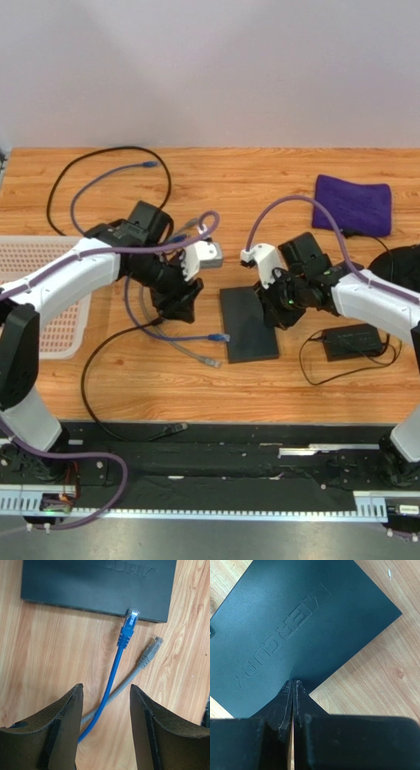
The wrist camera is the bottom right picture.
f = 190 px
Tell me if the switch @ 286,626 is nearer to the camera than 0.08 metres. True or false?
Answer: False
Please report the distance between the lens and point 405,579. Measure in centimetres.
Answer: 14.9 centimetres
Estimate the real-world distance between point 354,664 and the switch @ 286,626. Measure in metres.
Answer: 0.069 metres
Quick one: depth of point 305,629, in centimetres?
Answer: 13.7 centimetres
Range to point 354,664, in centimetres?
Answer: 17.0 centimetres
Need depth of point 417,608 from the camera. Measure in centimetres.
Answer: 15.4 centimetres
